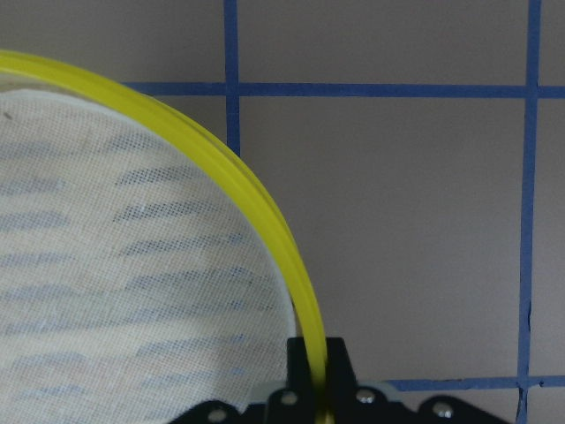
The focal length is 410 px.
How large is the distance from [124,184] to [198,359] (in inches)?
3.19

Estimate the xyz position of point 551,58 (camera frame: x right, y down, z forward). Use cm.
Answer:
(20.8, -11.9, 31.9)

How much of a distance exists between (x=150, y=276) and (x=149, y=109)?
0.082 meters

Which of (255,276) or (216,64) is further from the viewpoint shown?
(216,64)

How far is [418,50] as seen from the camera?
1.032 ft

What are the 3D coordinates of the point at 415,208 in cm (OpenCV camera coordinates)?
(10.1, 0.0, 32.4)

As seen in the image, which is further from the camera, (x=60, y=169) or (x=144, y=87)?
(x=144, y=87)

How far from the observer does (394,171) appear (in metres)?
0.321

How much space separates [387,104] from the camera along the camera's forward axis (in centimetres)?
31.7

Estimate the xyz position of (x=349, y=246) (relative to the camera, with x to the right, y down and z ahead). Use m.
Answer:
(0.049, 0.030, 0.324)

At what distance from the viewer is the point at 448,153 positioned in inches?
12.67

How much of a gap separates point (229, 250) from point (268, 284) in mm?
21

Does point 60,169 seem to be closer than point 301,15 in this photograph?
Yes

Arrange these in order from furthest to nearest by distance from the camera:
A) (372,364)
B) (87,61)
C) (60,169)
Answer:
(372,364) → (87,61) → (60,169)

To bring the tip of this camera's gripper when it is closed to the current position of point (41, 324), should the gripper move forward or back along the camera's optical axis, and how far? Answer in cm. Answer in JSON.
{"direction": "forward", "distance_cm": 2.0}

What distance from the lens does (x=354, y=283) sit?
0.327m

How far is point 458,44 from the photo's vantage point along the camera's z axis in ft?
1.035

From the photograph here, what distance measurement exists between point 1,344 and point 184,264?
9.1 cm

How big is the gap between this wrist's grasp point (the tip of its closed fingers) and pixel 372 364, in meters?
0.195

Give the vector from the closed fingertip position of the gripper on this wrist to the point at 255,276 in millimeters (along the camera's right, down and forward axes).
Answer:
(-24, -33, 6)

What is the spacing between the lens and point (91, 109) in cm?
15.3

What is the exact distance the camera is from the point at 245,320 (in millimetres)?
171

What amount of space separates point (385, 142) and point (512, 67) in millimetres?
116

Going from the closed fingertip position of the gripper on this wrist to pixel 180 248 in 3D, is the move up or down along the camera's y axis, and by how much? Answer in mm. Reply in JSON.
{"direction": "up", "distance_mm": 44}

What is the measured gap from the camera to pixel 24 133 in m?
0.158

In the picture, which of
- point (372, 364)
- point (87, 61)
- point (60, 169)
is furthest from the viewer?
point (372, 364)

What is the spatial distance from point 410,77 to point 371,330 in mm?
203
